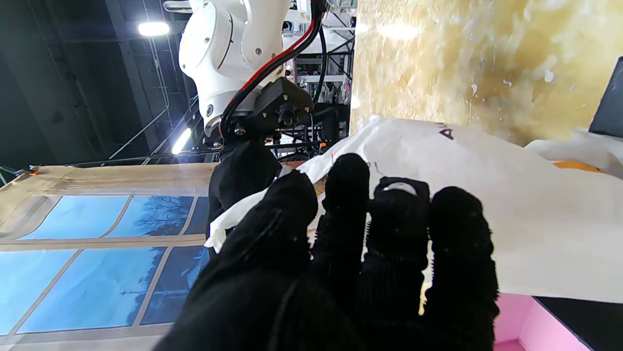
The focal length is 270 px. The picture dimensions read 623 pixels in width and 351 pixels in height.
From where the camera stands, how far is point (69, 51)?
3.26m

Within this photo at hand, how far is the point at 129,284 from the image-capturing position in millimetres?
589

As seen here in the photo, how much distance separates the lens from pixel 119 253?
672mm

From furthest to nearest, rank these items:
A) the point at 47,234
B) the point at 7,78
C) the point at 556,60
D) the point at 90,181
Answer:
1. the point at 7,78
2. the point at 90,181
3. the point at 47,234
4. the point at 556,60

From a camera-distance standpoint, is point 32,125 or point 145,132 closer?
point 32,125

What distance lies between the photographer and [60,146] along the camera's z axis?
318.1 cm

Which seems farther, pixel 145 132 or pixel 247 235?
pixel 145 132

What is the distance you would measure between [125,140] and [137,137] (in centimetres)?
19.2

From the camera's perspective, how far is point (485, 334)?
0.302 ft

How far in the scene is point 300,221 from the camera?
0.08 metres

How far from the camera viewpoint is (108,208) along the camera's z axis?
87.6cm

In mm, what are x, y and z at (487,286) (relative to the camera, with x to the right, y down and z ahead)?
(66, 39, 97)

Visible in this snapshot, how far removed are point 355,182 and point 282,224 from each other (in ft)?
0.14

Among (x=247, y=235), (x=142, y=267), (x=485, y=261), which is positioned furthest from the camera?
(x=142, y=267)

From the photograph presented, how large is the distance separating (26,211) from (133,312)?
2.081 feet

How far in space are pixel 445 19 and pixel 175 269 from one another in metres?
0.73

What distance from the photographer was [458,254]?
99mm

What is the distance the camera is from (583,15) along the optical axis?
208mm

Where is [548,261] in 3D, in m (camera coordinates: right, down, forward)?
(0.130, 0.044, 0.142)

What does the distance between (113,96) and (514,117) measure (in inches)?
198.87

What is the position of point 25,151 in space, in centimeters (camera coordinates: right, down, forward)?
(-298.0, -29.9, 274.2)

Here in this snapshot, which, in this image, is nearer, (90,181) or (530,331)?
(530,331)

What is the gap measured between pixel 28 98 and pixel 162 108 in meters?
2.06
